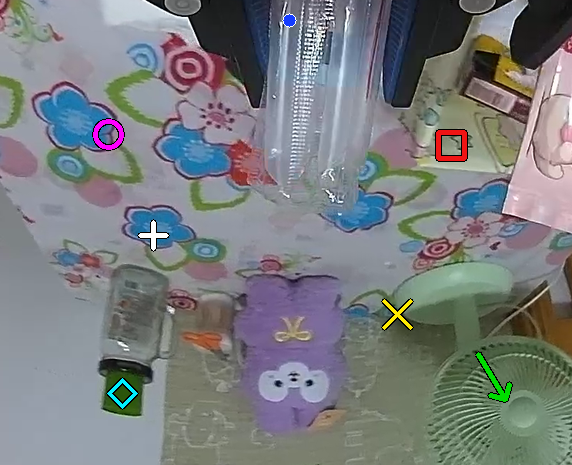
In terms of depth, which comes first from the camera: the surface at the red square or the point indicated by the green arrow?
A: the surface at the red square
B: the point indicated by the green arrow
A

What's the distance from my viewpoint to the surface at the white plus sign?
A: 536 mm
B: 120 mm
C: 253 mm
A

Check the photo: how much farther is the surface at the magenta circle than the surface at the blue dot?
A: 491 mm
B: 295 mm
B

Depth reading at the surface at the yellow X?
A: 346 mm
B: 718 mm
B

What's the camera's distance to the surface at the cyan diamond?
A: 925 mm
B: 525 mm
B

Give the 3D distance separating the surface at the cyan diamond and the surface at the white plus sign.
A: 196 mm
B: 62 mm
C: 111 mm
A

